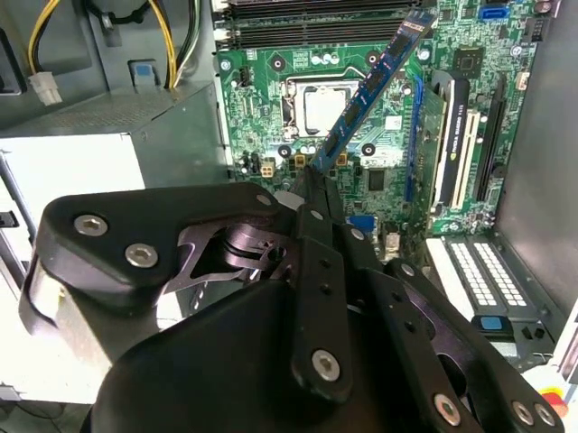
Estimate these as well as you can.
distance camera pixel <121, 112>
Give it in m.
0.227 m.
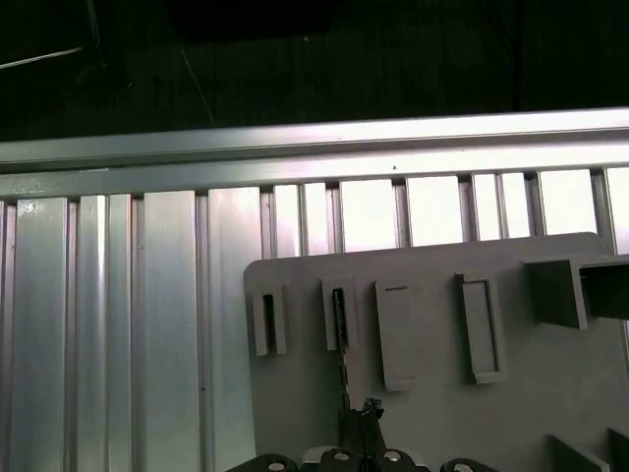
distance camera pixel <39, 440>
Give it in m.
0.221 m.
